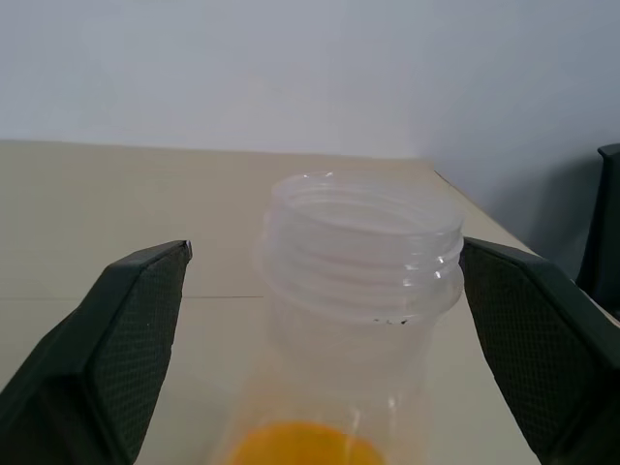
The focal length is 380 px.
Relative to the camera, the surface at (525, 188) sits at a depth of 0.799m.
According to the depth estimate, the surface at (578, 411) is 0.060m from the camera.
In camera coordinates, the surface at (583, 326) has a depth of 0.061m.
